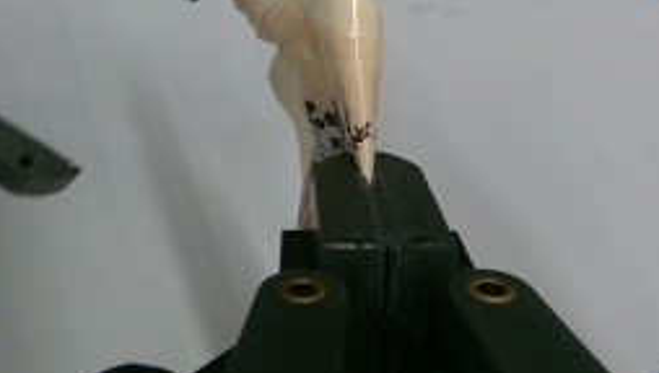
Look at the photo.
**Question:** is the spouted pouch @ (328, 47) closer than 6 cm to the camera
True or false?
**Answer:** False

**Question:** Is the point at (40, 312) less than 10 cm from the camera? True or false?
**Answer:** False

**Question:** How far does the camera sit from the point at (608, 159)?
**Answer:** The point at (608, 159) is at a depth of 31.2 cm.

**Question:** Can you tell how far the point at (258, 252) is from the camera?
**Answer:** The point at (258, 252) lies at roughly 26.0 cm from the camera.

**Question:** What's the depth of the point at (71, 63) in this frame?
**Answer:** The point at (71, 63) sits 30.7 cm from the camera.

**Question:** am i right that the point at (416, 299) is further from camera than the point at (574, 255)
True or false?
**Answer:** False

